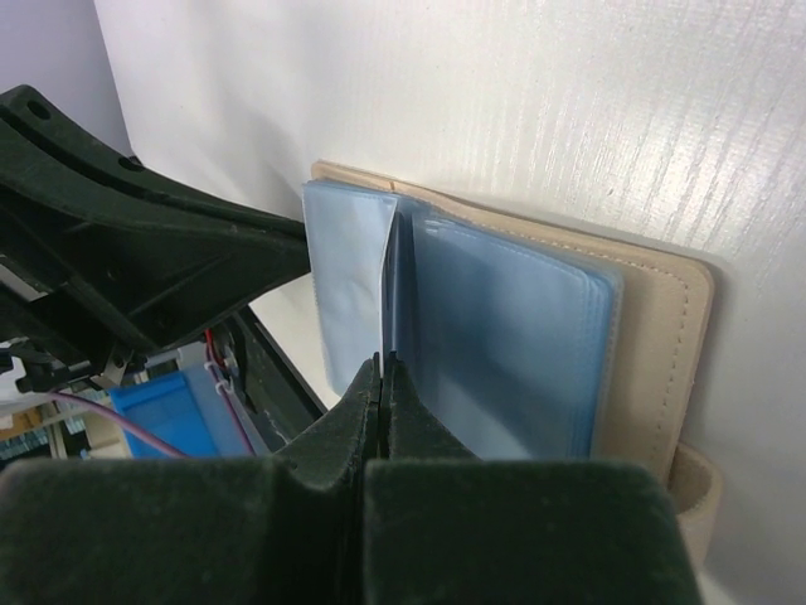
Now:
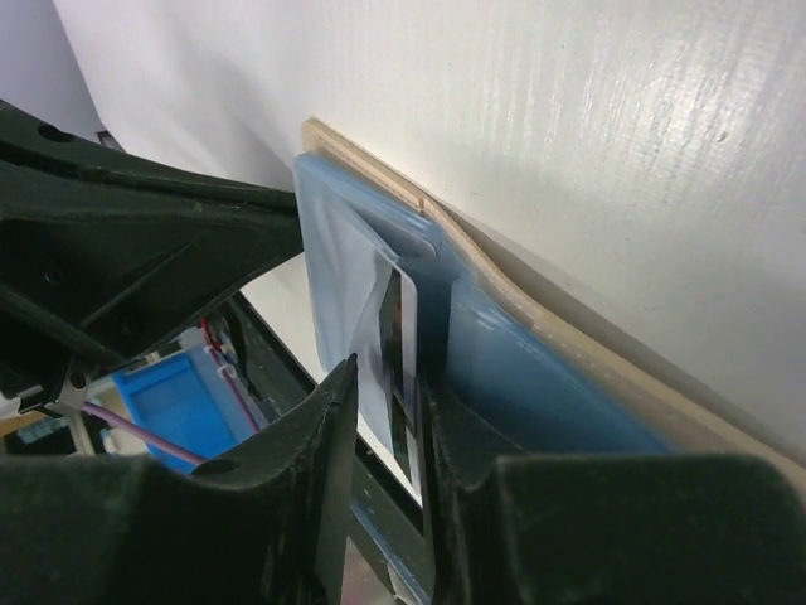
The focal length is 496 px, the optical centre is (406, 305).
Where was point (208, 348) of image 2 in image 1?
[208, 364]
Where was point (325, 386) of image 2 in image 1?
on the gripper
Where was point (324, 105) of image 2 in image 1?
[341, 156]
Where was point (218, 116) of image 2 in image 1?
[248, 155]
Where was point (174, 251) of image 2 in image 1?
[208, 264]
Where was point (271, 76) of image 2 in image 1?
[299, 129]
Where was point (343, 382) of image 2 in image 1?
on the gripper
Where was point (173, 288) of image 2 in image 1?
[202, 294]
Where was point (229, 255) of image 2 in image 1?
[252, 270]
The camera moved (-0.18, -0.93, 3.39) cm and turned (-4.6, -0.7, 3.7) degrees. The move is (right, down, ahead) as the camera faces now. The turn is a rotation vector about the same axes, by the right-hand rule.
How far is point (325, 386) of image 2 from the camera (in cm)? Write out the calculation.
Match in image 1: it moves with the camera, so can't triangulate
Estimated depth ≈ 12.0 cm
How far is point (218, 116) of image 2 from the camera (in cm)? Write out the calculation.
Match in image 1: (248, 155)
Lens distortion: small
Corrected for the turn = (248, 155) rotated by (4.6, 0.7, -3.7) degrees = (240, 122)
Shift in x = 240 - 218 = 22 px
Pixels from centre = 240 - 406 = -166 px
Depth = (focal length × move right - pixels from centre × move ahead) / shift = (496 × (-0.18) - (-166) × 3.39) / 22 = (-89.28 - (-562.74)) / 22 = 473.46 / 22 = 21.5 cm
